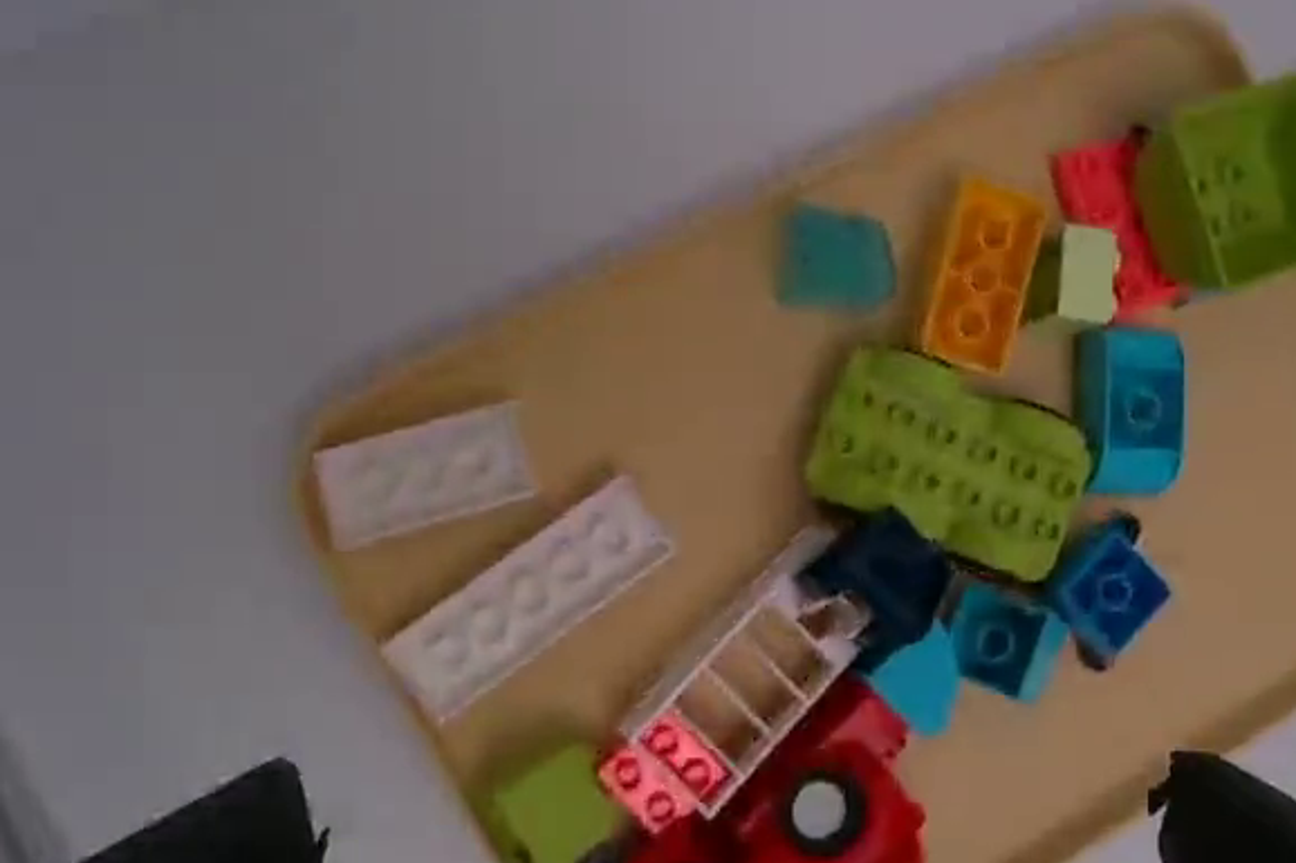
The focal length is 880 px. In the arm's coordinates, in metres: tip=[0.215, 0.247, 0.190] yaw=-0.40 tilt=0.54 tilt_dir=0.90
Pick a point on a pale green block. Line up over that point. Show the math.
Pale green block: pixel (1072, 279)
Where the gripper would land: (638, 625)
Error right in the image ≈ 0.153 m
Error up in the image ≈ 0.124 m
Image right, in the arm's axes = (cos(yaw), sin(yaw)) = (cos(-0.40), sin(-0.40)) = (0.921, -0.389)
Image up, in the arm's axes = (-sin(yaw), cos(yaw)) = (0.389, 0.921)
Move = error right * image right + error up * image up = 0.153 * (0.921, -0.389) + 0.124 * (0.389, 0.921) = (0.189, 0.055) m
Target = tip + move = (0.215, 0.247) + (0.189, 0.055) = (0.404, 0.302) m
Length of the move = sqrt(0.189^2 + 0.055^2) = 0.197 m
Lined up to begin with (within 0.02 m)? 0.197 >= 0.02, so no
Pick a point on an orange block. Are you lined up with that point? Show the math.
Orange block: pixel (994, 232)
Where the gripper would land: (638, 625)
Error right in the image ≈ 0.126 m
Error up in the image ≈ 0.143 m
Image right, in the arm's axes = (cos(yaw), sin(yaw)) = (cos(-0.40), sin(-0.40)) = (0.921, -0.389)
Image up, in the arm's axes = (-sin(yaw), cos(yaw)) = (0.389, 0.921)
Move = error right * image right + error up * image up = 0.126 * (0.921, -0.389) + 0.143 * (0.389, 0.921) = (0.172, 0.083) m
Target = tip + move = (0.215, 0.247) + (0.172, 0.083) = (0.387, 0.330) m
Length of the move = sqrt(0.172^2 + 0.083^2) = 0.191 m
Lined up (within 0.02 m)? 0.191 >= 0.02, so no
